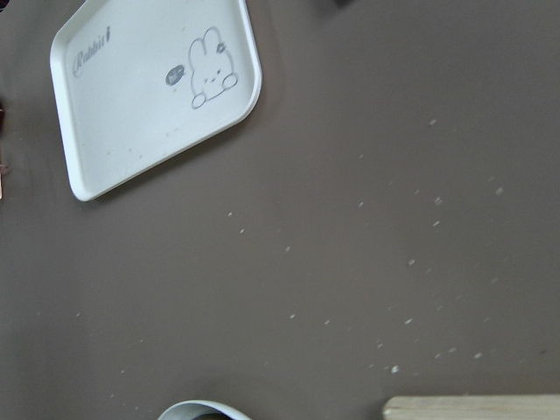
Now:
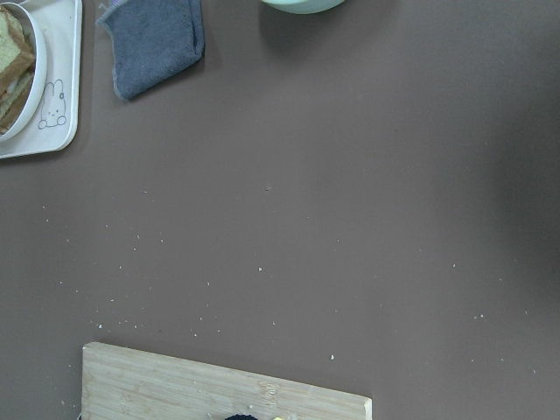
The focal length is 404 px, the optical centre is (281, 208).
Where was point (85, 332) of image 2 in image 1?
[367, 385]
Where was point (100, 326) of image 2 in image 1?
[395, 370]
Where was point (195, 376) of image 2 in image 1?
out of view
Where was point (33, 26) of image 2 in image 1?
out of view
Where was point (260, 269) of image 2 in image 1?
out of view
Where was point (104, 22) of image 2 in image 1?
out of view
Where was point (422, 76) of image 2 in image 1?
out of view
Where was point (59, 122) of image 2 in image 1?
[224, 87]
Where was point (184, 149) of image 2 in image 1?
[502, 20]
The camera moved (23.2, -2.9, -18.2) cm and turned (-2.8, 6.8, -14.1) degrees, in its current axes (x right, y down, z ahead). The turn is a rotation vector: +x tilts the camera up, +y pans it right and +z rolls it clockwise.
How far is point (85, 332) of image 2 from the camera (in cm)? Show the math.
Same point in image 1: (367, 385)
Lens distortion: small
Without the rotation = (367, 385) rotated by (2.8, -6.8, 14.1) degrees = (276, 369)
Shift in x = 276 - 85 = 191 px
Pixels from centre = 276 - 281 = -5 px
Depth = (focal length * move right - pixels from centre * move ahead) / shift = (404 * 23.2 - (-5) * (-18.2)) / 191 = (9372.8 - 91) / 191 = 9281.8 / 191 = 48.6 cm
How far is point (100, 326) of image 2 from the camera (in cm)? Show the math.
Same point in image 1: (395, 370)
Lens distortion: small
Without the rotation = (395, 370) rotated by (2.8, -6.8, 14.1) degrees = (305, 361)
Shift in x = 305 - 100 = 205 px
Pixels from centre = 305 - 281 = 24 px
Depth = (focal length * move right - pixels from centre * move ahead) / shift = (404 * 23.2 - 24 * (-18.2)) / 205 = (9372.8 - (-436.8)) / 205 = 9809.6 / 205 = 47.9 cm
